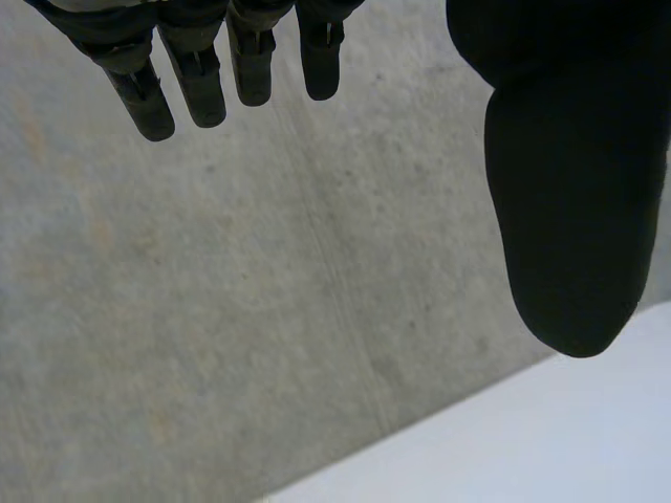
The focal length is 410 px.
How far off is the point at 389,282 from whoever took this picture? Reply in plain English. The camera sees the point at 389,282 at a depth of 67.9 cm.
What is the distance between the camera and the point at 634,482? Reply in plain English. The point at 634,482 appears at a camera distance of 43.9 cm.
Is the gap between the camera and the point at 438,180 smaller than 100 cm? yep
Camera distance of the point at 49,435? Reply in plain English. The depth of the point at 49,435 is 53.3 cm.
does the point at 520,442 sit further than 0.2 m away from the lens yep
